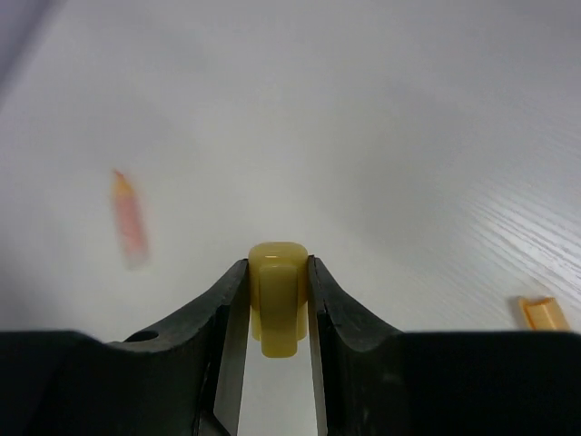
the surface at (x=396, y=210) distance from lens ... 27.3 cm
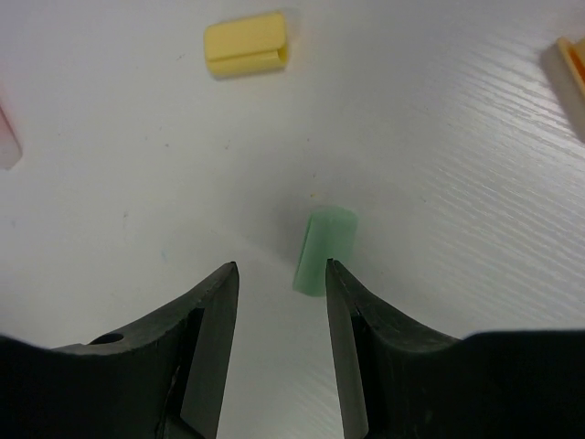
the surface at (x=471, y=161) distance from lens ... 15.0 cm
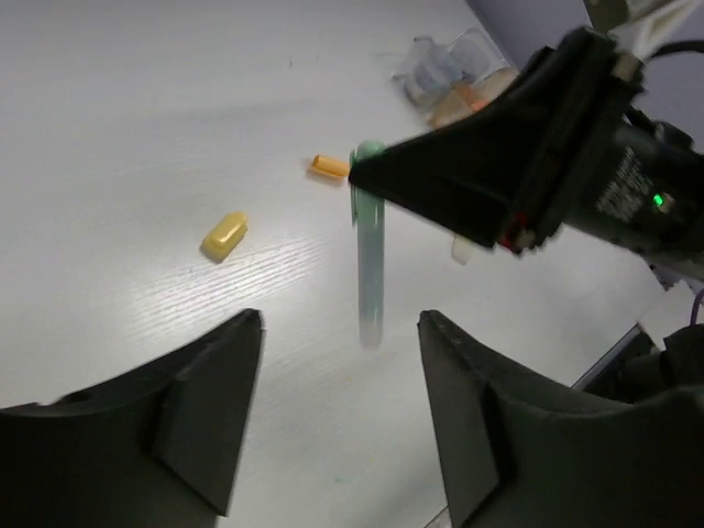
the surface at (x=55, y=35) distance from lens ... 39.6 cm
